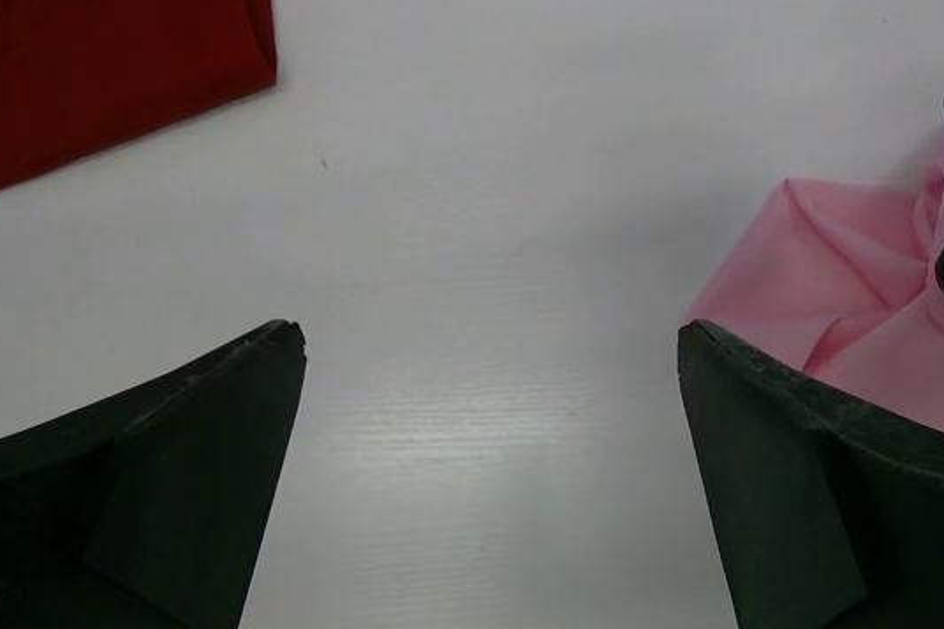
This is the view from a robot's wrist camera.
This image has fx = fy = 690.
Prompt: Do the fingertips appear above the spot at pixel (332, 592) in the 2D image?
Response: Yes.

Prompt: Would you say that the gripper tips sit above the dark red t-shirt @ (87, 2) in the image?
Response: No.

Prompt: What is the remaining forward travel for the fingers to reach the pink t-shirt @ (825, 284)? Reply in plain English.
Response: The gripper's remaining advance to be level with the pink t-shirt @ (825, 284) is 11.9 centimetres.

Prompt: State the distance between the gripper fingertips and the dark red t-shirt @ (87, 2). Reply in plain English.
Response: Right now, the dark red t-shirt @ (87, 2) is 41.9 centimetres from the gripper tips.

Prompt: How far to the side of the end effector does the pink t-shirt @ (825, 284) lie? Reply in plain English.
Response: I need to move sideways to line up with the pink t-shirt @ (825, 284), and the move is 15.8 centimetres to the right.

